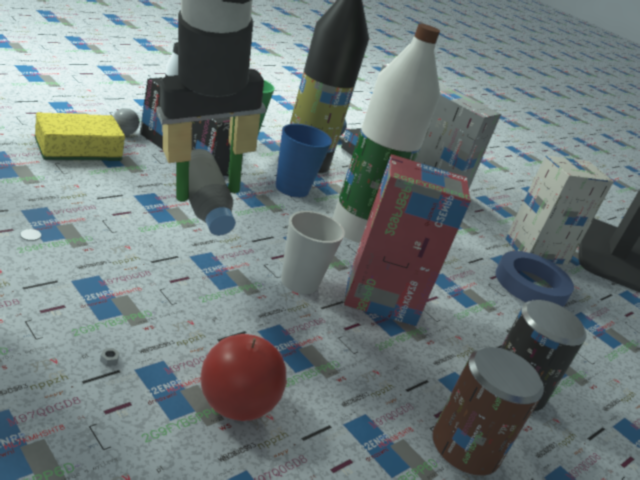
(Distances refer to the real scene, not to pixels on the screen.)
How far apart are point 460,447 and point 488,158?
897 mm

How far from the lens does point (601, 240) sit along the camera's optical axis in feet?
3.977

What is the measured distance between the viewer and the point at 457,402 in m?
0.653

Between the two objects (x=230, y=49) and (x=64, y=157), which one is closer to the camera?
(x=230, y=49)

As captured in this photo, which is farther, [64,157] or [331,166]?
[331,166]

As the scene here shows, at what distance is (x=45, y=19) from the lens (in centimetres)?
143.5

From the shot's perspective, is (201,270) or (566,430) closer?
(566,430)

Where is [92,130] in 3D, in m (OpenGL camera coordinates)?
(-0.328, 0.158, -0.981)

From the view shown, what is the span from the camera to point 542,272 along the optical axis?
105.0cm

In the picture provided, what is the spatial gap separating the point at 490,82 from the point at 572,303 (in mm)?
1123

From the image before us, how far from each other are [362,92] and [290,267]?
0.855m

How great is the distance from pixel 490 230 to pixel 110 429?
74.6 centimetres

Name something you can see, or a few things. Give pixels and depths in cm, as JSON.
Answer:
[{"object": "cup", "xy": [309, 252], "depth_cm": 81.0}]

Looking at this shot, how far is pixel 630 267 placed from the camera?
115.0 centimetres

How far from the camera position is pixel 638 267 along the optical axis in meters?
1.158

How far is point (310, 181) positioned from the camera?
1.054 m

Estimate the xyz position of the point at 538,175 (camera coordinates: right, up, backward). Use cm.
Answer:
(34.3, 10.1, -106.8)

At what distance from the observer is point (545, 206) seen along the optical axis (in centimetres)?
104.8
